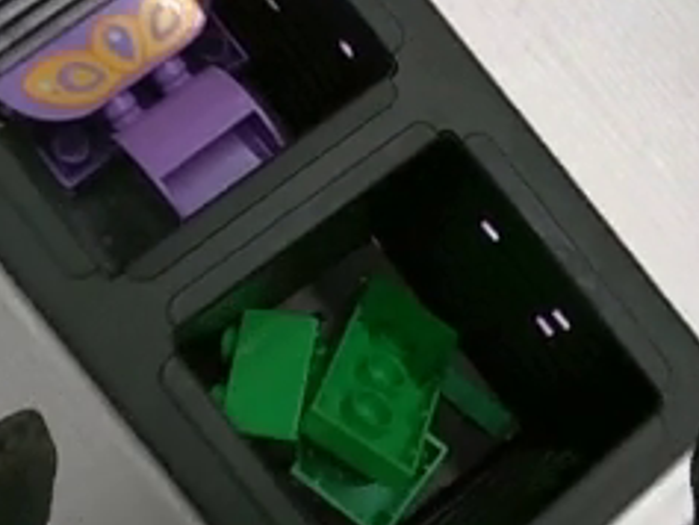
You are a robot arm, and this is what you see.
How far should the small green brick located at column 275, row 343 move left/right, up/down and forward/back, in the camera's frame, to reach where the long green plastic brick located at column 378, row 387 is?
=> 2.5 cm right, 1.3 cm down and 2.7 cm forward
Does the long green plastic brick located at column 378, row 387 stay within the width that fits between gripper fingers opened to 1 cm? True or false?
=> False
